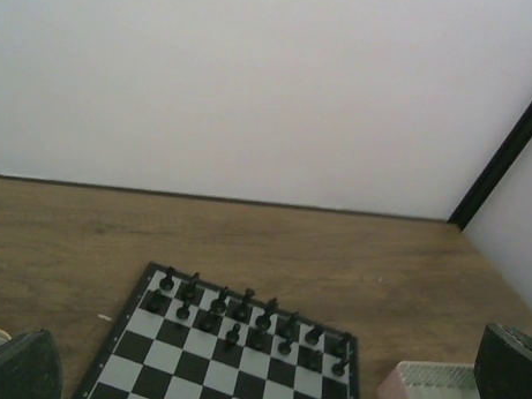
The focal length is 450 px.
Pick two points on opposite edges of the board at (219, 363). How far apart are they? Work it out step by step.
Physical span: about 29.9 cm
Opposite edges: (94, 363), (357, 363)
Span in pixels = 357 - 94 = 263 px
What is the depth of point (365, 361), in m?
0.572
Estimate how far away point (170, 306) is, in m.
0.519
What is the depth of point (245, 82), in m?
0.676
